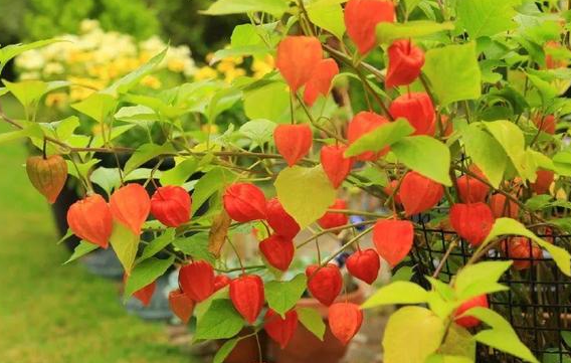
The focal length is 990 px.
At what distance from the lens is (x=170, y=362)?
2832mm

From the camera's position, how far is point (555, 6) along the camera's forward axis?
3.71 feet

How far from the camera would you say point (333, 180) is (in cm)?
80

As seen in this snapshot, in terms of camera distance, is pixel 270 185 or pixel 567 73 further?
pixel 270 185

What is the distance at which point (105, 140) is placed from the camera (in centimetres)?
94

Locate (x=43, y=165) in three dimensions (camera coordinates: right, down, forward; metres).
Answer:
(-0.22, -0.01, 0.88)

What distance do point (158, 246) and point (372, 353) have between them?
2.10 meters

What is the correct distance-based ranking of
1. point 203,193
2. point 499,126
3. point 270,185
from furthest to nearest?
point 270,185, point 203,193, point 499,126

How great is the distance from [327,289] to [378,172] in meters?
0.13

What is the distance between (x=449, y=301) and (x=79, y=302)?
2946 millimetres

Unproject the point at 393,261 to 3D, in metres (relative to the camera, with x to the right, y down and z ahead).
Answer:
(0.09, 0.07, 0.83)

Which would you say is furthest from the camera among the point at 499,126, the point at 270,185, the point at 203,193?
the point at 270,185

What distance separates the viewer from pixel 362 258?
3.14 feet

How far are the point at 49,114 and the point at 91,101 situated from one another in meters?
3.36

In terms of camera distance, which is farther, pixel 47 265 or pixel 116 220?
pixel 47 265

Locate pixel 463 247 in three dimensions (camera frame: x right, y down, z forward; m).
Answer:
(0.18, 0.07, 1.01)

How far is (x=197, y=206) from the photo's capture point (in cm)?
96

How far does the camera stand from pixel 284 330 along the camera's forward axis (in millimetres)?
1020

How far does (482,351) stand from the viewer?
110 centimetres

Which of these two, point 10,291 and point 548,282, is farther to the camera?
point 10,291

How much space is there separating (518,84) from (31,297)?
9.27ft

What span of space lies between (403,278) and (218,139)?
0.78 ft

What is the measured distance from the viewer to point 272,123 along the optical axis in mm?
1022
